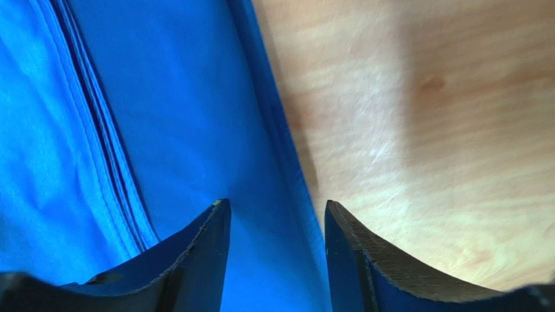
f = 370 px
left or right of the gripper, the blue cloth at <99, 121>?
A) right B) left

B)

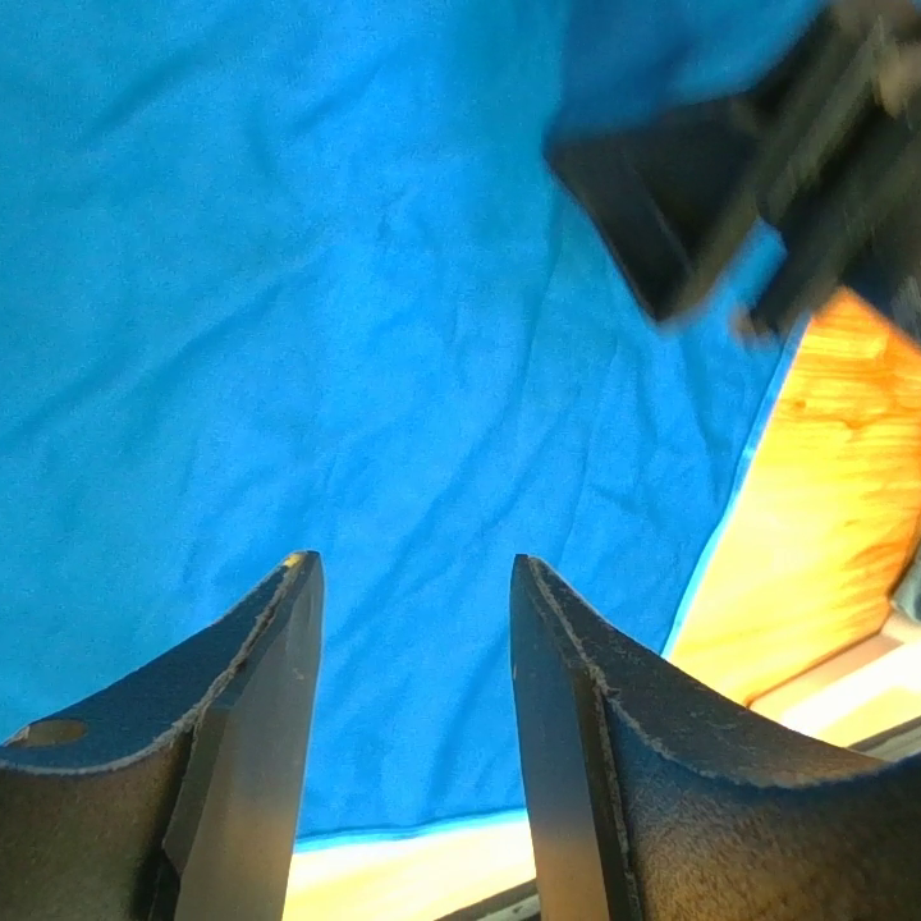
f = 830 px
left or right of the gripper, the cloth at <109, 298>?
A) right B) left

B)

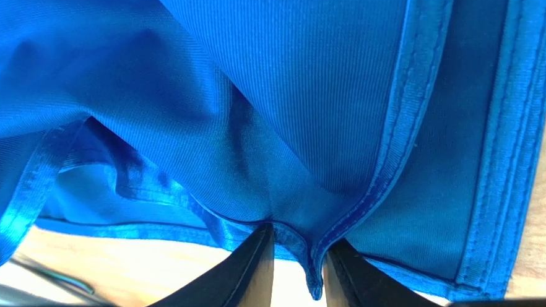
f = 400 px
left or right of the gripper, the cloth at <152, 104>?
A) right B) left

B)

